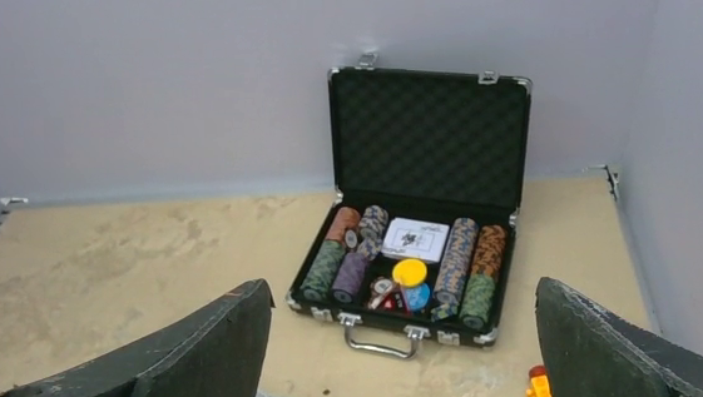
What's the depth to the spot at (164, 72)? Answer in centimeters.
89.4 centimeters.

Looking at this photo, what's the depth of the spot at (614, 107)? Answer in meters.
0.826 meters.

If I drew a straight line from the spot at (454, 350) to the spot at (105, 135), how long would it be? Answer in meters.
0.705 meters.

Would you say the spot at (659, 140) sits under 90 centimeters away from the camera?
Yes.

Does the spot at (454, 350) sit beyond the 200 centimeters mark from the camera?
No.

